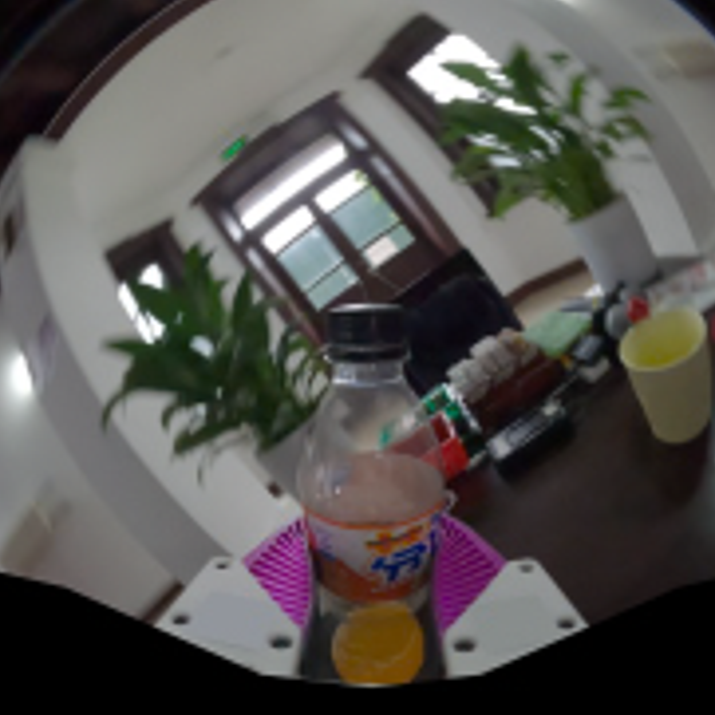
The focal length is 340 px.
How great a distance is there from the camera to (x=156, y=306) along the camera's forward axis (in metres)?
0.42

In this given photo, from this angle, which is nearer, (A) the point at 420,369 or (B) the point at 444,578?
(B) the point at 444,578

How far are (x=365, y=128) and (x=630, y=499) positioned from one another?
12.431 ft

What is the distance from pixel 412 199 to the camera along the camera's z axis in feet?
10.23

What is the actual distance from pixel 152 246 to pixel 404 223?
107.54 inches

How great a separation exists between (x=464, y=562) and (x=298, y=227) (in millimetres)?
3642

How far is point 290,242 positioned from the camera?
3405 mm

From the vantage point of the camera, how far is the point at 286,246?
3.41 metres

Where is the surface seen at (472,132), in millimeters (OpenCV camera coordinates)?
(203, -418, 507)

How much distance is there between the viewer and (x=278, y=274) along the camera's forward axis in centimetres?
343.9

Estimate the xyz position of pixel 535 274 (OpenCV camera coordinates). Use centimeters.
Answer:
(181.6, -87.7, 315.2)

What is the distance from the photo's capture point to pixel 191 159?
2768mm

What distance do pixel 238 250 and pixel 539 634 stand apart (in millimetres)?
3563

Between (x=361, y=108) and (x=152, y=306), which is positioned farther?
(x=361, y=108)

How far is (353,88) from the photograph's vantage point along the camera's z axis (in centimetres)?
293.0

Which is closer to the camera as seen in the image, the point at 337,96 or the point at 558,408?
the point at 558,408

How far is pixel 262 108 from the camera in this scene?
9.071ft
